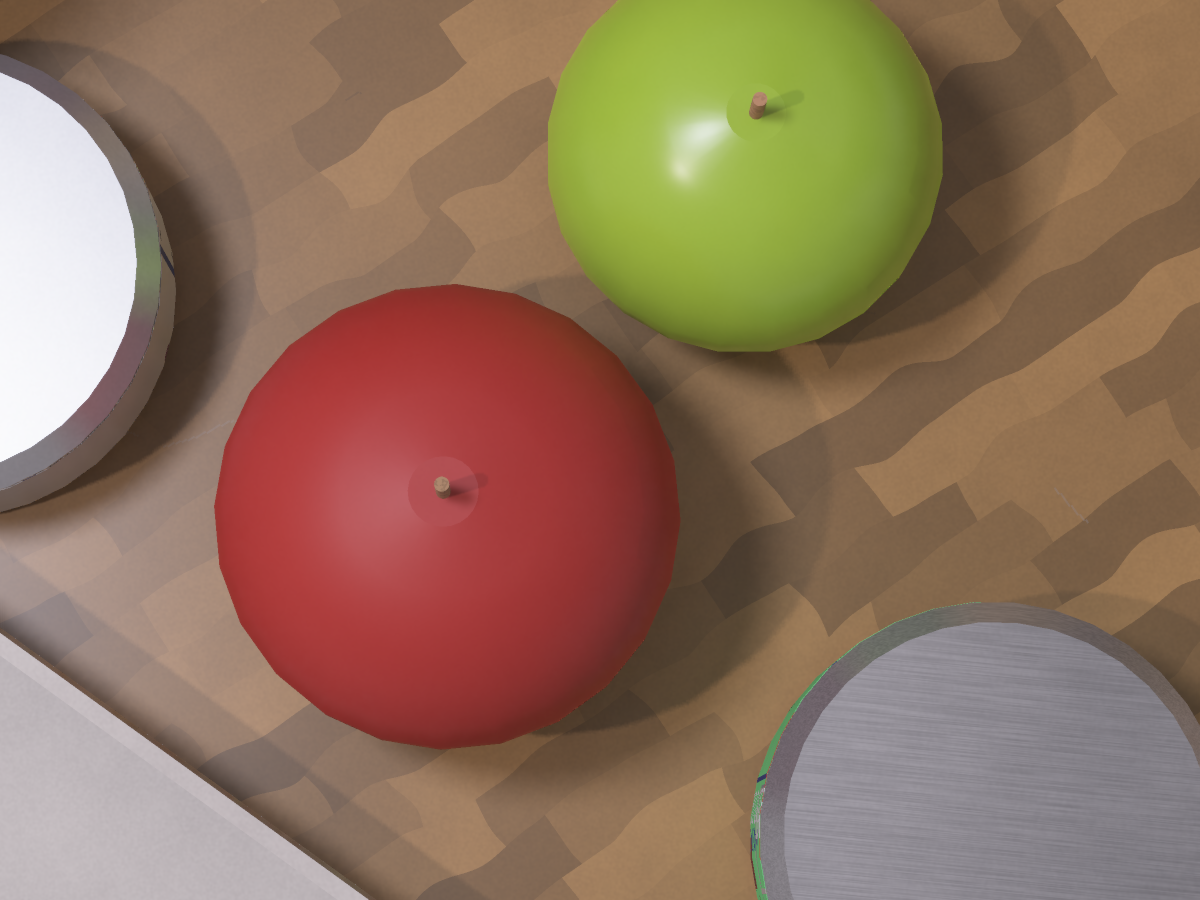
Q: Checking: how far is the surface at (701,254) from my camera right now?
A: That's 23.6 inches.
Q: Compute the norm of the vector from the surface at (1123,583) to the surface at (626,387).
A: The distance is about 4.5 inches.
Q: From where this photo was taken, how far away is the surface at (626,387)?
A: Around 23.7 inches.
